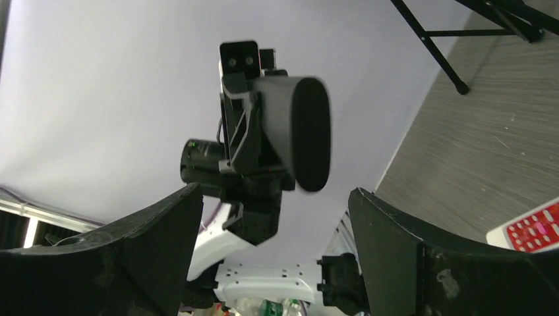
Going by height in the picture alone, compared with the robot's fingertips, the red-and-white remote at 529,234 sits lower.
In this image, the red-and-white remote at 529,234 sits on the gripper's right.
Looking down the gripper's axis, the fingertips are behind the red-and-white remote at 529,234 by 7 centimetres.
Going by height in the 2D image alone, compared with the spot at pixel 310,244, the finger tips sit higher.
